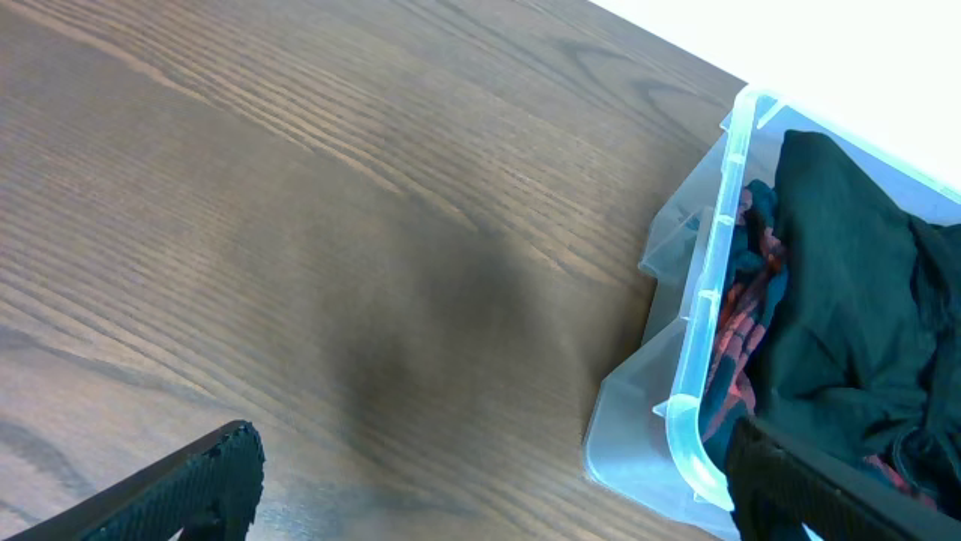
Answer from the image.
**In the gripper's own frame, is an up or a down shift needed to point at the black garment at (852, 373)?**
down

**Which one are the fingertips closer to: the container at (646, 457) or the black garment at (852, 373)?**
the container

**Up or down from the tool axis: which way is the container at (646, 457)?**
down

